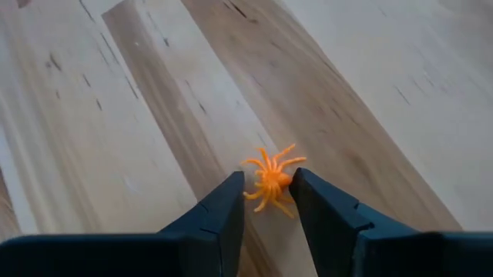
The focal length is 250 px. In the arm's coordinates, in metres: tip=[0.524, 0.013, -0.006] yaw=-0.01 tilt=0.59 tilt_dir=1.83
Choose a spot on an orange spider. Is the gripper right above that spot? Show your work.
Orange spider: at (269, 178)
Where the gripper would land: (275, 180)
Offset right in the picture ≈ -0.002 m
Offset up in the picture ≈ 0.001 m
Picture right, in the arm's axes = (cos(yaw), sin(yaw)) = (cos(-0.01), sin(-0.01)) = (1.000, -0.010)
Picture up, in the arm's axes = (-sin(yaw), cos(yaw)) = (0.010, 1.000)
Move = offset right · picture right + offset up · picture up = -0.002 · (1.000, -0.010) + 0.001 · (0.010, 1.000) = (-0.002, 0.001) m
New position = tip + move = (0.524, 0.013) + (-0.002, 0.001) = (0.522, 0.014) m
Distance to move = √((-0.002)² + 0.001²) = 0.002 m
Lined up (within 0.02 m)? 0.002 < 0.02, so yes
